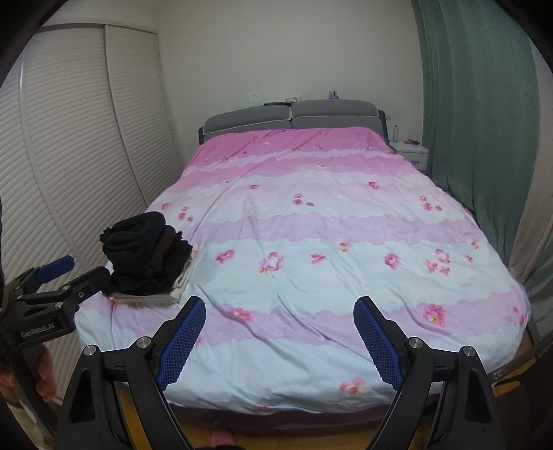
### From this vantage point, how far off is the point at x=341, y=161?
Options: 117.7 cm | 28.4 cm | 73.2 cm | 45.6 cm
117.7 cm

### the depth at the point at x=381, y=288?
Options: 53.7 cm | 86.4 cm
53.7 cm

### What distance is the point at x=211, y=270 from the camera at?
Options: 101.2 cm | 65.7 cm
65.7 cm

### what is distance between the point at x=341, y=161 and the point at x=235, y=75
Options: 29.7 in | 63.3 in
63.3 in

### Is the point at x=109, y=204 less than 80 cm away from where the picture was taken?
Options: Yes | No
No

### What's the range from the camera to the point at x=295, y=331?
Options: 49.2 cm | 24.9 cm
49.2 cm

